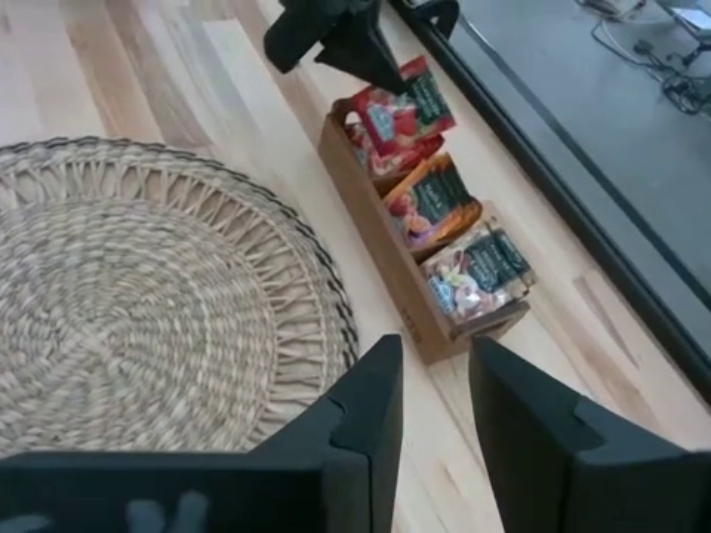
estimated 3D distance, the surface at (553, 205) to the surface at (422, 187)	20.0 cm
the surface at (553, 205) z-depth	52.1 cm
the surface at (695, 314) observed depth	166.2 cm
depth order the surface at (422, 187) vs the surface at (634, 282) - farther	the surface at (634, 282)
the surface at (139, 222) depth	39.2 cm
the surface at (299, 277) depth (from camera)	39.5 cm
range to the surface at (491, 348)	9.6 cm
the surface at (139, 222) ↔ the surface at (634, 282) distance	46.2 cm
